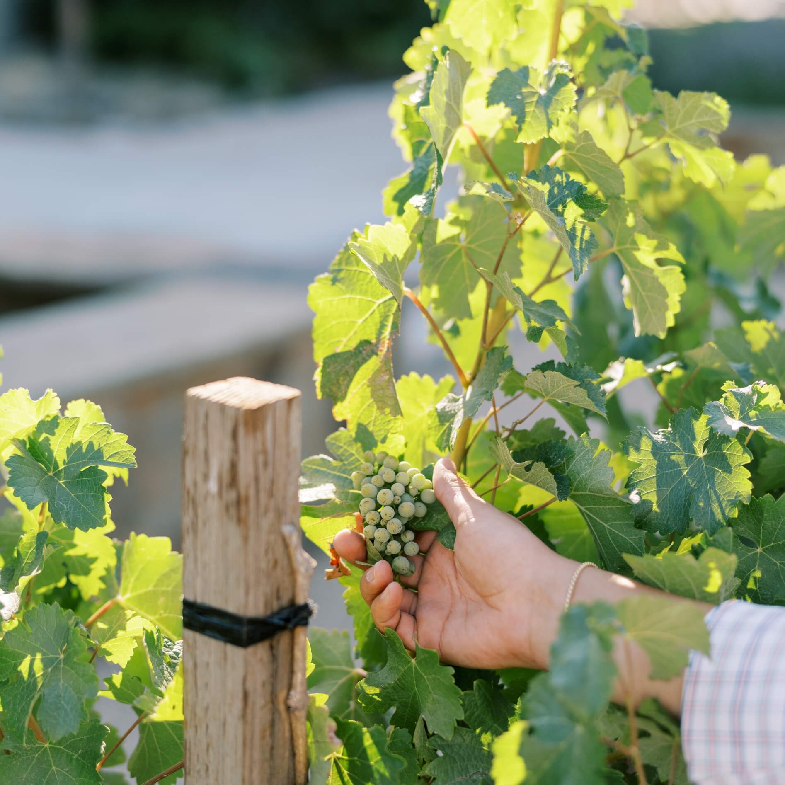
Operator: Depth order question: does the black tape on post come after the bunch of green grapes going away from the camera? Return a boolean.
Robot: false
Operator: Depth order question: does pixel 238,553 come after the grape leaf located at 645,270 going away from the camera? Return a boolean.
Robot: false
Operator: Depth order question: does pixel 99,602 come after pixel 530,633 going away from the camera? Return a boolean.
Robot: true
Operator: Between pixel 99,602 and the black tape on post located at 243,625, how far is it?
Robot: approx. 323 millimeters
